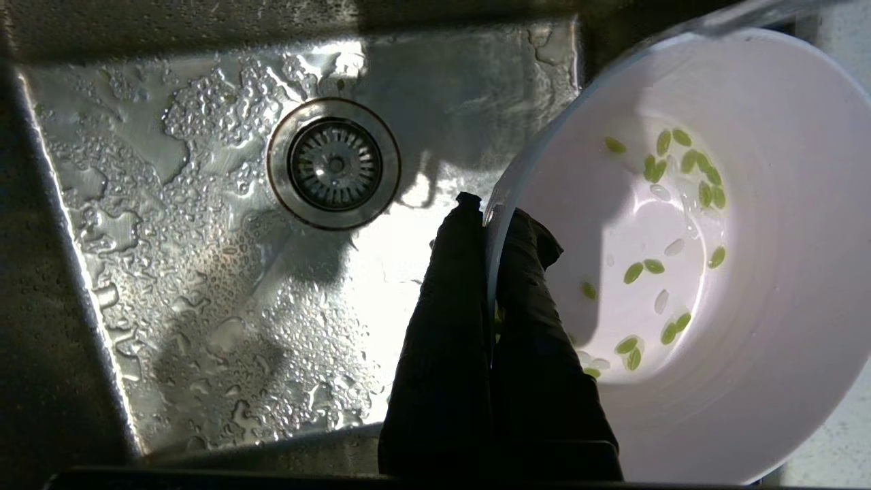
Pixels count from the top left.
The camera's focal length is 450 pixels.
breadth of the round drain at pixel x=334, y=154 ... 0.112 m
